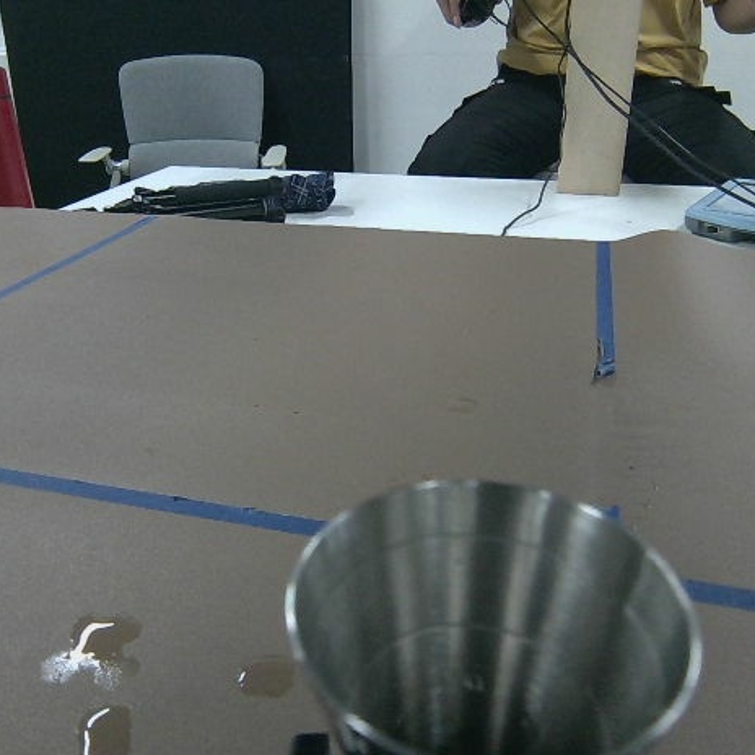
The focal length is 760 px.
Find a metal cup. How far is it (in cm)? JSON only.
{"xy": [471, 617], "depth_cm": 12.6}
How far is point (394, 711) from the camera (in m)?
0.129
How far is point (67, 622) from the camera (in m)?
0.248
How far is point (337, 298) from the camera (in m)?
0.507
